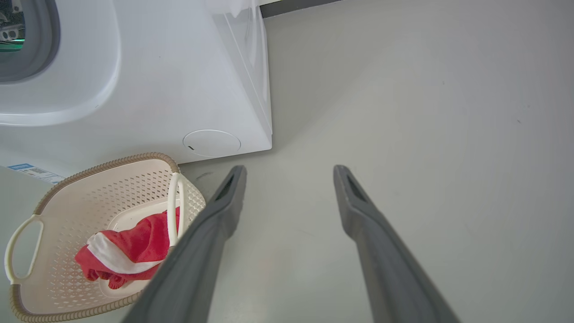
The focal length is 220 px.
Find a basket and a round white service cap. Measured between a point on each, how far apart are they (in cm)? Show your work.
Basket: at (58, 224), depth: about 42.0 cm
Round white service cap: at (211, 142), depth: about 45.6 cm
Offset across the image: about 34.2 cm
Depth offset = 45.6 - 42.0 = 3.6 cm
Straight-line distance = sqrt(offset across the image^2 + depth offset^2) = sqrt(34.2^2 + 3.6^2) = 34.4 cm
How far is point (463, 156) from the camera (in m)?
0.441
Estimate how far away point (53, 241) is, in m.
0.405
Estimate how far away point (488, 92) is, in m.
0.490
